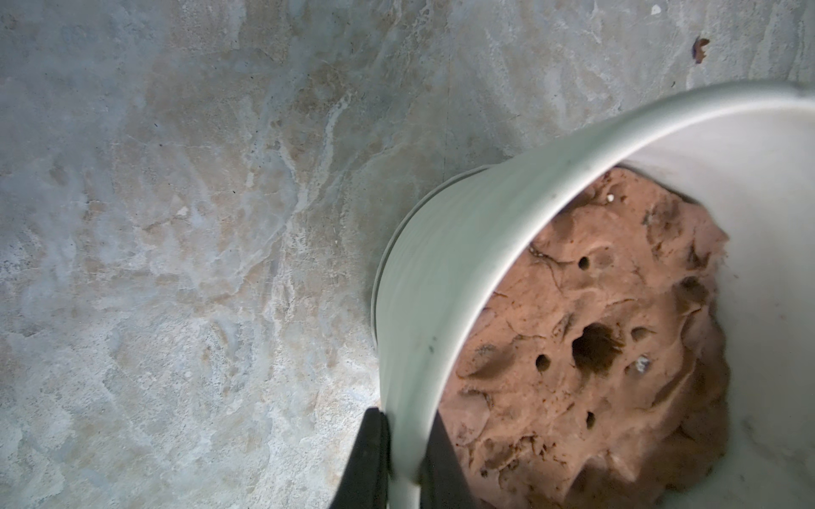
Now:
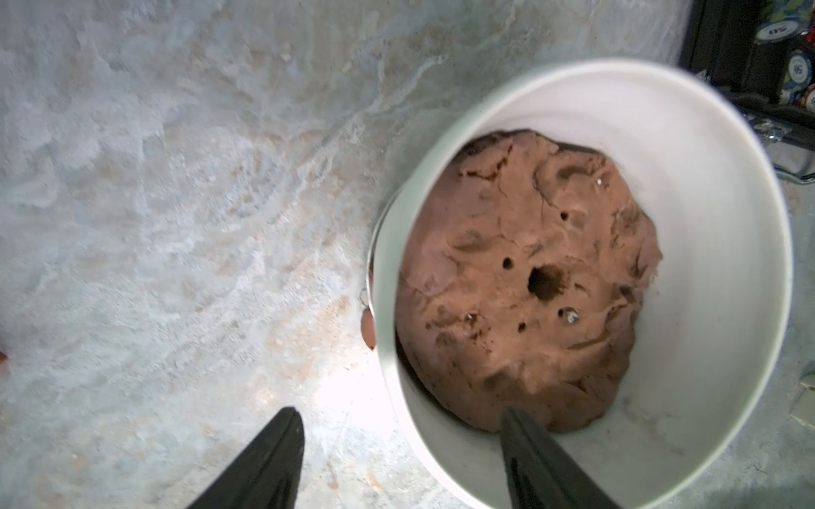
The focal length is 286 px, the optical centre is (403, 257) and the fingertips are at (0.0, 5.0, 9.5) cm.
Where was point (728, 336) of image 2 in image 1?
out of view
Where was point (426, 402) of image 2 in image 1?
out of view
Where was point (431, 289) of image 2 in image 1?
[467, 436]
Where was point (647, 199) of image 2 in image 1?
[682, 181]
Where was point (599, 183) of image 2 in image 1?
[611, 200]
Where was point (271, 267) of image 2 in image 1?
[293, 417]
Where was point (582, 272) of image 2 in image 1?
[633, 313]
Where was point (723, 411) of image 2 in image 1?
out of view
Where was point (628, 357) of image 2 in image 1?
[725, 361]
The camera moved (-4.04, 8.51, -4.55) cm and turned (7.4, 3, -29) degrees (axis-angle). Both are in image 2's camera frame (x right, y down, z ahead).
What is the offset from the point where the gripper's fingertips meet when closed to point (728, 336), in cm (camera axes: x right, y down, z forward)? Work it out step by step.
Same point in image 1: out of view, so can't triangulate
Depth: about 15.3 cm
Right of the camera: about 17.5 cm
Down from the camera: about 3.9 cm
Offset = (right, down, depth) - fingertips = (17.5, 3.9, 15.3) - (0.0, 5.0, 9.5) = (17.5, -1.1, 5.8) cm
Is that point where the fingertips would close? no
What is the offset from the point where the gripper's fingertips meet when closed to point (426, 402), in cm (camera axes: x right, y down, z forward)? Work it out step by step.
Same point in image 1: out of view, so can't triangulate
Depth: about 17.2 cm
Right of the camera: about 1.4 cm
Down from the camera: about 8.1 cm
Offset = (right, down, depth) - fingertips = (1.4, 8.1, 17.2) - (0.0, 5.0, 9.5) = (1.4, 3.1, 7.7) cm
Is that point where the fingertips would close? no
